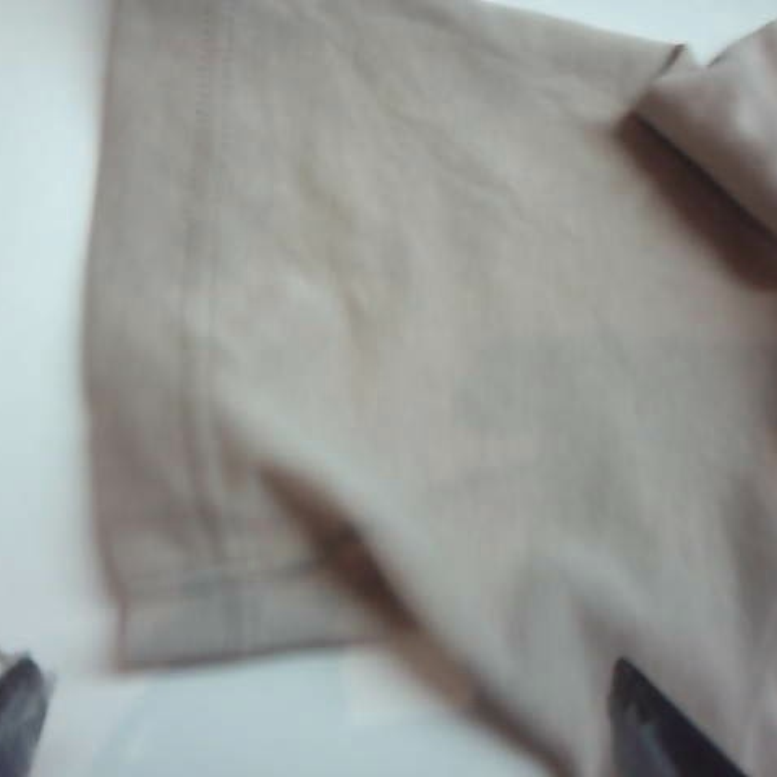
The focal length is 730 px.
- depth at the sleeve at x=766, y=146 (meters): 0.22
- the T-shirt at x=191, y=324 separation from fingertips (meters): 0.09
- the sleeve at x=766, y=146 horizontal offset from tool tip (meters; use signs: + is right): +0.12
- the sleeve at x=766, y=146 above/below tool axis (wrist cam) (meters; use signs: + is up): +0.04
